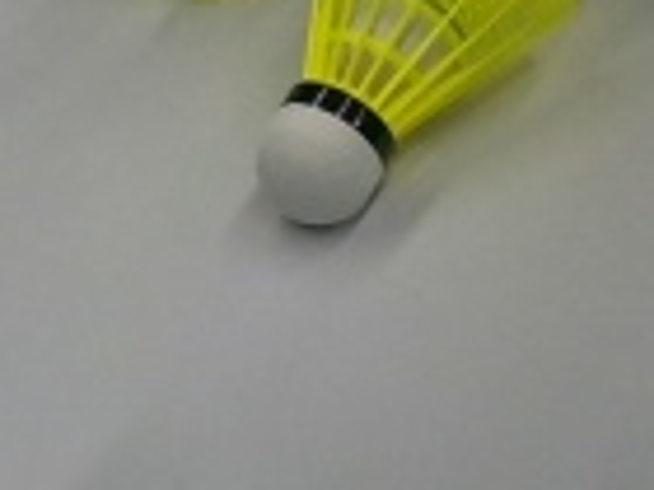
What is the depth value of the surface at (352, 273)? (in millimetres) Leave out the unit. 216
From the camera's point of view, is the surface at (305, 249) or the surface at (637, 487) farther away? surface at (305, 249)
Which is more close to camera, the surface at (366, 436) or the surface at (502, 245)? surface at (366, 436)
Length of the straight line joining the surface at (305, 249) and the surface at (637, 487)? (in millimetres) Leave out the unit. 87
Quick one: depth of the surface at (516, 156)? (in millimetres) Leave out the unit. 238
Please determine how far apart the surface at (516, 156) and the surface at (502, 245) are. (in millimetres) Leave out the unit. 30
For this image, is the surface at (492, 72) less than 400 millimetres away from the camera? yes
